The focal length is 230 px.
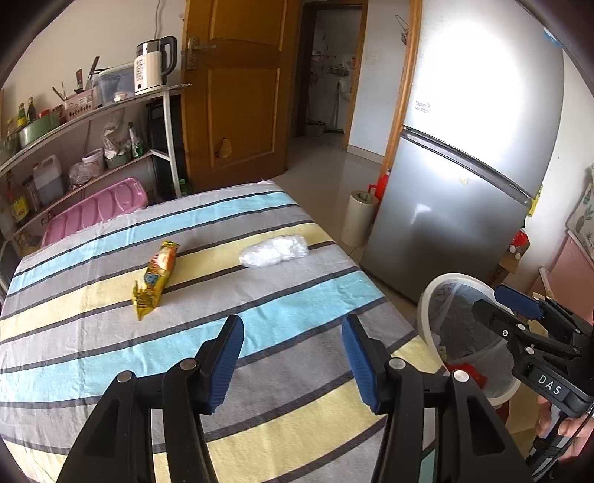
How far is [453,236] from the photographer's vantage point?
0.602 meters

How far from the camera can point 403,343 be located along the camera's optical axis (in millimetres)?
194

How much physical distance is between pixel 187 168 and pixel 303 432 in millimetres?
1217

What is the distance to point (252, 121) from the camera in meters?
1.171

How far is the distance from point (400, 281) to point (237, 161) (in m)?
1.106

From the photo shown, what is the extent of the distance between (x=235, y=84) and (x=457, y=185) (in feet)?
3.756

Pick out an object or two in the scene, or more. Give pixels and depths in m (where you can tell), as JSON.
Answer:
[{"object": "yellow snack wrapper", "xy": [155, 277], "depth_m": 0.212}, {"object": "white roll", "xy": [358, 217], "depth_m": 0.983}, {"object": "striped table", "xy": [111, 353], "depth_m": 0.152}, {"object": "silver fridge", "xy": [464, 178], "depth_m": 0.493}, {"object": "metal shelf", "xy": [93, 112]}, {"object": "wooden door", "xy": [238, 93], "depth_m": 0.971}]

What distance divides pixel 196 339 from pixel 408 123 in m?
0.737

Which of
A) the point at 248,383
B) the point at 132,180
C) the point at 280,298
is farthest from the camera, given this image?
the point at 132,180

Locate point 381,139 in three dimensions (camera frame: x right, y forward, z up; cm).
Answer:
(92.2, 203.9, 127.1)

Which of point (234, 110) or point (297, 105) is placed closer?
point (234, 110)

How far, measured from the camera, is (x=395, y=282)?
86.1cm

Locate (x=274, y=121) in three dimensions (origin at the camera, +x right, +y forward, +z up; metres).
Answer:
(-0.131, 1.301, 0.913)

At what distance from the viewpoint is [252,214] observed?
1.072 ft

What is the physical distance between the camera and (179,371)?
68 millimetres

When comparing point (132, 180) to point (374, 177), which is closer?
point (132, 180)

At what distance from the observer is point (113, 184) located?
79.9 cm

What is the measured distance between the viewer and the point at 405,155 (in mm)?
590
